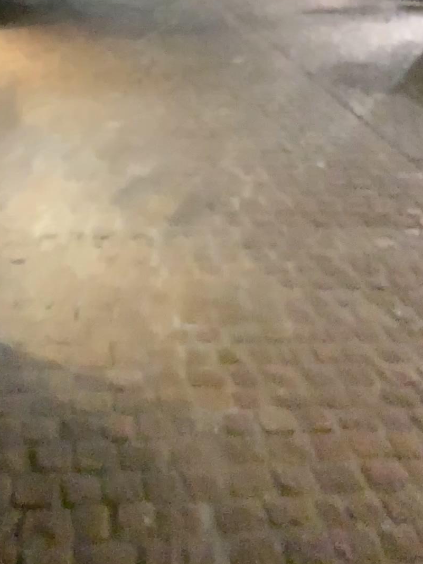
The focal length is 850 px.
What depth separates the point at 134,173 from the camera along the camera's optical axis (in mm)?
3681

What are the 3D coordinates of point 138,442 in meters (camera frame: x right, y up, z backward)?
(-0.18, -0.39, -2.07)

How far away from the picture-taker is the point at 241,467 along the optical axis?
2028mm

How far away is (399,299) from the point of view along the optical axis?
9.42 ft

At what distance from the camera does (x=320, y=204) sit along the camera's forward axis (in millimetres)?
3560

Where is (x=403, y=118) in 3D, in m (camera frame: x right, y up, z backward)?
(1.07, 0.91, -4.85)

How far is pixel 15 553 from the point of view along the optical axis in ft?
5.61

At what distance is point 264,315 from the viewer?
268cm

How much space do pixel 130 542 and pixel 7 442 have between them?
428 mm

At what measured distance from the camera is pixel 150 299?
270cm

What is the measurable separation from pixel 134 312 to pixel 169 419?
1.76 ft

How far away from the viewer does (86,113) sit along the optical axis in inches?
172

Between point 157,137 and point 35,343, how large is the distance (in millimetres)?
1945

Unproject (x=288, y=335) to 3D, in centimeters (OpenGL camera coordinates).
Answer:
(23, -16, -259)

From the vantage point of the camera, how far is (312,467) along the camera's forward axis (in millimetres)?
2055
